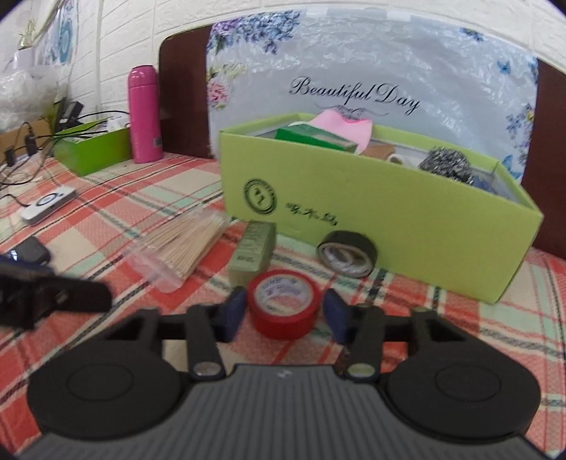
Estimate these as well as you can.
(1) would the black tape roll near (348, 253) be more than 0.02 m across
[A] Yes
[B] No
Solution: [A] Yes
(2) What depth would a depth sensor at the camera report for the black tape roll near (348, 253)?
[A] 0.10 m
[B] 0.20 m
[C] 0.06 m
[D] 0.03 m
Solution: [B] 0.20 m
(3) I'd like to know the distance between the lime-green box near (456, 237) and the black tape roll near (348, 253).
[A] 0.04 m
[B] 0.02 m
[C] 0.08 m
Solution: [C] 0.08 m
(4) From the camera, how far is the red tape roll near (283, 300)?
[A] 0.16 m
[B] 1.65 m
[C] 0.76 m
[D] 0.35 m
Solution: [A] 0.16 m
